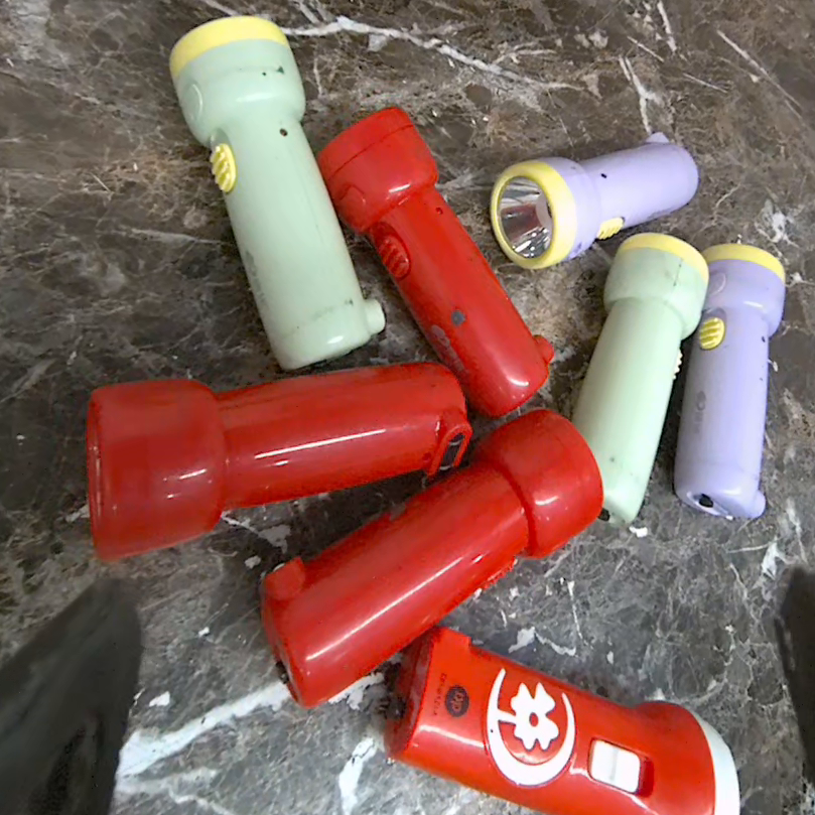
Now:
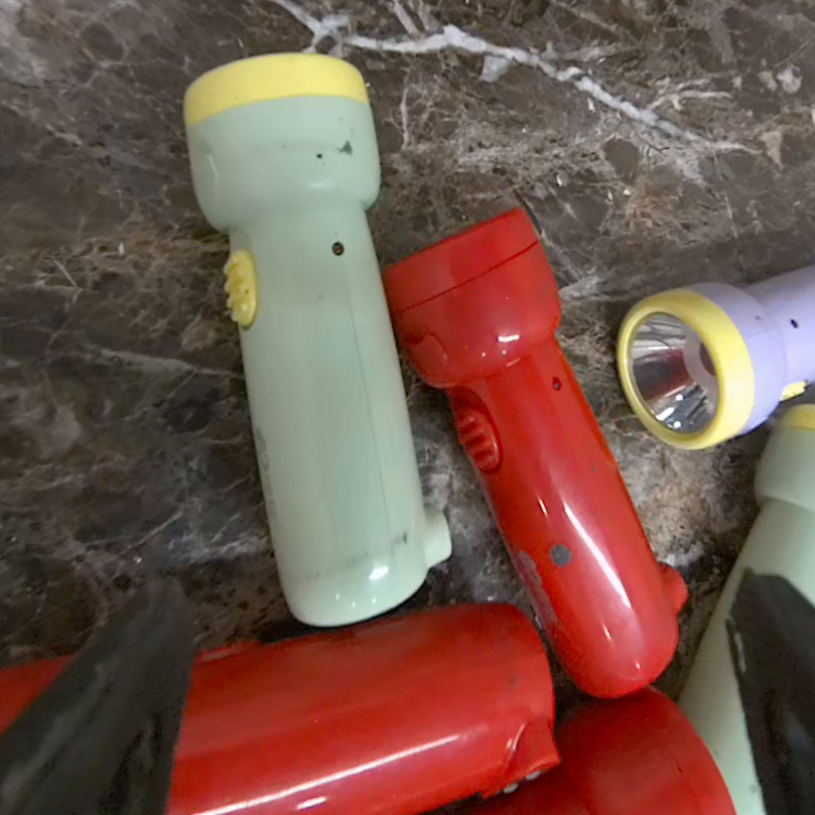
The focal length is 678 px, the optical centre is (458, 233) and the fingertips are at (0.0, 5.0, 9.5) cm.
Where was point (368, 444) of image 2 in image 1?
[317, 250]
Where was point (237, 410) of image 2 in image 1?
[228, 263]
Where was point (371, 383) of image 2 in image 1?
[315, 215]
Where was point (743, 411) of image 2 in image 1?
[571, 229]
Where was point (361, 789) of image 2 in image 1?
[341, 452]
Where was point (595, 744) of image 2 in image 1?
[500, 438]
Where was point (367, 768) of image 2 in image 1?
[344, 439]
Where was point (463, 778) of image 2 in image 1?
[409, 449]
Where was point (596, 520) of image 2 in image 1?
[480, 296]
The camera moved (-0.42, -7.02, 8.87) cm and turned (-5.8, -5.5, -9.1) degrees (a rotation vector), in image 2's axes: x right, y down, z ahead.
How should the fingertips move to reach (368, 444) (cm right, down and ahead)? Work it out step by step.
Match in image 1: (317, 250)
Lens distortion: small
Corrected for the turn = (317, 250) rotated by (5.8, 5.5, 9.1) degrees = (388, 165)
Disparity in y = 165 − 444 = -279 px
Pixels from centre = 165 − 233 = -68 px
Depth = (focal length × move down − pixels from centre × move ahead) / disparity = (678 × (-7.02) − (-68) × 8.87) / (-279) = (-4759.56 − (-603.16)) / (-279) = -4156.4 / (-279) = 14.9 cm
Right of the camera ≈ -2.0 cm
Down from the camera ≈ 4.3 cm
From the fingertips = (right, down, depth) − fingertips = (-2.0, 4.3, 14.9) − (0.0, 5.0, 9.5) = (-2.0, -0.7, 5.4) cm
Between the fingers? no
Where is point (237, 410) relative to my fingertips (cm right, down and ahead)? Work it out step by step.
Match in image 1: (228, 263)
Lens distortion: small
Corrected for the turn = (228, 263) rotated by (5.8, 5.5, 9.1) degrees = (301, 164)
Disparity in y = 164 − 410 = -246 px
Pixels from centre = 164 − 233 = -69 px
Depth = (focal length × move down − pixels from centre × move ahead) / disparity = (678 × (-7.02) − (-69) × 8.87) / (-246) = (-4759.56 − (-612.03)) / (-246) = -4147.53 / (-246) = 16.9 cm
Right of the camera ≈ -5.5 cm
Down from the camera ≈ 4.1 cm
From the fingertips = (right, down, depth) − fingertips = (-5.5, 4.1, 16.9) − (0.0, 5.0, 9.5) = (-5.5, -0.9, 7.4) cm
Between the fingers? no
